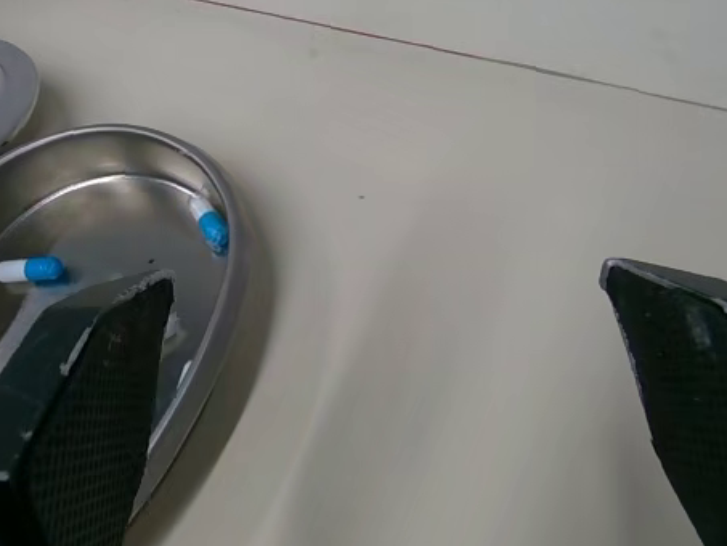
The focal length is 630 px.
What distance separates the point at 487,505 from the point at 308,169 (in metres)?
0.120

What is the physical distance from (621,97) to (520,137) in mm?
42

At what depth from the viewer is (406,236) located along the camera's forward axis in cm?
19.2

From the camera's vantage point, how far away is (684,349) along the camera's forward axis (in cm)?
8.1

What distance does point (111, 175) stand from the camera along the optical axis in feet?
0.692

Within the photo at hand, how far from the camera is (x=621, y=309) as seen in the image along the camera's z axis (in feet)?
0.317

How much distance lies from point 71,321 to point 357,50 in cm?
20.7

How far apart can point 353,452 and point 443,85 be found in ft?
0.468

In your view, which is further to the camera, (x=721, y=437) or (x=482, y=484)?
(x=482, y=484)

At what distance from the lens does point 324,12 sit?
0.884 ft

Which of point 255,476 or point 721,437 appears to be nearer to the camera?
point 721,437

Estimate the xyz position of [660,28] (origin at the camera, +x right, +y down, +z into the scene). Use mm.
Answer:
(116, -95, 244)

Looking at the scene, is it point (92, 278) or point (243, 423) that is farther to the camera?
point (92, 278)

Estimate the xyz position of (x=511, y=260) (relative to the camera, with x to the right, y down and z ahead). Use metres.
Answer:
(0.043, -0.004, 0.185)

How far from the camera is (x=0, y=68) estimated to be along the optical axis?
0.233 metres

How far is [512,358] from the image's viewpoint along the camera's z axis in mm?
167

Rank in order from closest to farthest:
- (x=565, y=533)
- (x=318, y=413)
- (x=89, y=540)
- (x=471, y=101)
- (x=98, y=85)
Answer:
1. (x=89, y=540)
2. (x=565, y=533)
3. (x=318, y=413)
4. (x=471, y=101)
5. (x=98, y=85)

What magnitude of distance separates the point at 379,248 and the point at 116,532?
12.7 centimetres

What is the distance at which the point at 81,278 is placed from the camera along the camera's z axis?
0.198 metres

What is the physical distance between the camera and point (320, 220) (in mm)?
198

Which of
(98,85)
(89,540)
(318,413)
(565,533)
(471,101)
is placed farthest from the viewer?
(98,85)

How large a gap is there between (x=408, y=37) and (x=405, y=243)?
108mm

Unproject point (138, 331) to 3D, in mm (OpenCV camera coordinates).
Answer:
(-31, 8, 84)
